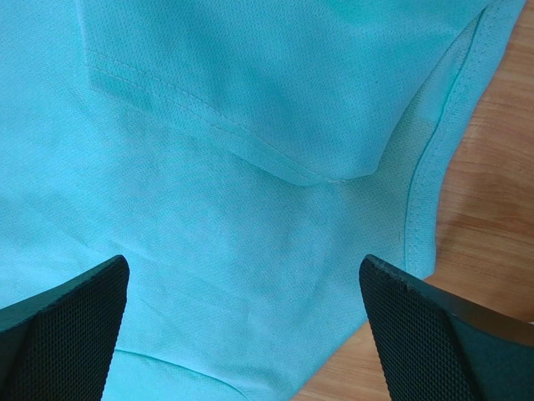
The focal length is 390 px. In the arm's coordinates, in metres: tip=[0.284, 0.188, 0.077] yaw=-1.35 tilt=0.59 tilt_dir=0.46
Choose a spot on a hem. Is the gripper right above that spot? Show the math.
Hem: at (432, 162)
Spot straight below the gripper: (266, 211)
Error right in the image ≈ 0.080 m
Error up in the image ≈ 0.028 m
Image right, in the arm's axes = (cos(yaw), sin(yaw)) = (cos(-1.35), sin(-1.35)) = (0.219, -0.976)
Image up, in the arm's axes = (-sin(yaw), cos(yaw)) = (0.976, 0.219)
Move = error right × image right + error up × image up = 0.080 × (0.219, -0.976) + 0.028 × (0.976, 0.219) = (0.045, -0.072) m
Target = tip + move = (0.284, 0.188) + (0.045, -0.072) = (0.329, 0.116) m
Distance to move = √(0.045² + (-0.072)²) = 0.085 m
Lined up (within 0.02 m)? 0.085 ≥ 0.02, so no
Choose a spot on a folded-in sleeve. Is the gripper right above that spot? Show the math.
Folded-in sleeve: at (257, 99)
Spot straight below the gripper: (266, 211)
Error right in the image ≈ -0.005 m
Error up in the image ≈ 0.057 m
Image right, in the arm's axes = (cos(yaw), sin(yaw)) = (cos(-1.35), sin(-1.35)) = (0.219, -0.976)
Image up, in the arm's axes = (-sin(yaw), cos(yaw)) = (0.976, 0.219)
Move = error right × image right + error up × image up = -0.005 × (0.219, -0.976) + 0.057 × (0.976, 0.219) = (0.055, 0.017) m
Target = tip + move = (0.284, 0.188) + (0.055, 0.017) = (0.339, 0.205) m
Distance to move = √(0.055² + 0.017²) = 0.058 m
Lined up (within 0.02 m)? 0.058 ≥ 0.02, so no
